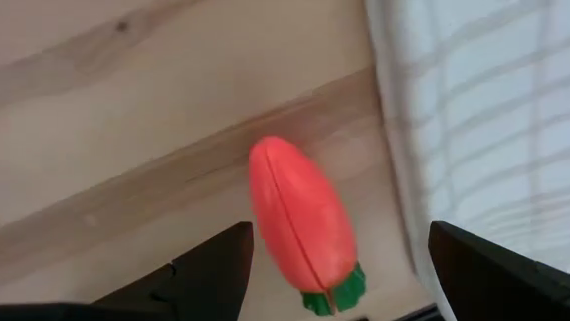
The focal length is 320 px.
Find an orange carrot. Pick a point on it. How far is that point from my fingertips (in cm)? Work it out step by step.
Where the fingertips would meet: pixel (344, 239), depth ≈ 11.0 cm
Orange carrot: pixel (303, 228), depth ≈ 12.2 cm
Ahead = object depth - fingertip depth = 12.2 - 11.0 = 1.2 cm
Right of the fingertips ≈ -1.4 cm
Down from the fingertips ≈ -0.2 cm
Total distance = √(ahead² + right² + down²) = √(1.2² + (-1.4)² + (-0.2)²) = 1.9 cm
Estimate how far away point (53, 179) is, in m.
0.122
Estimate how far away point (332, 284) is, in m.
0.137
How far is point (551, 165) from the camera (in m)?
0.159
